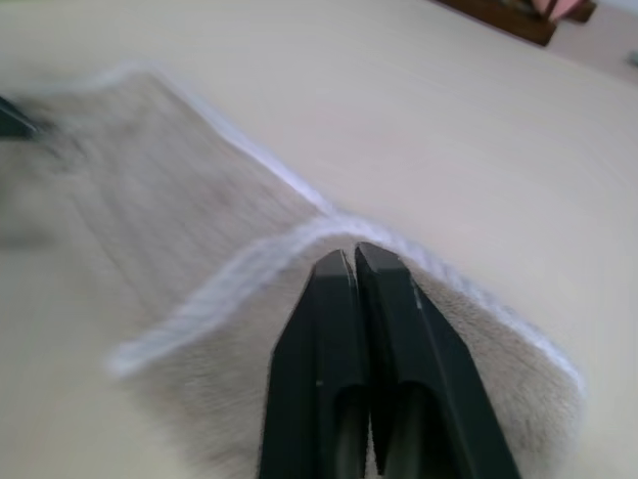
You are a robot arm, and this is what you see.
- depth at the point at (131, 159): 0.223 meters
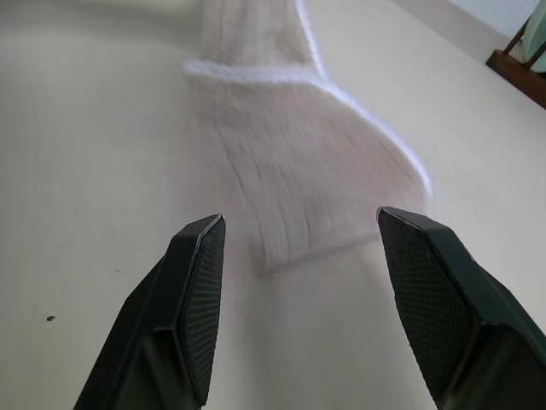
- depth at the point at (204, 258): 0.074 meters
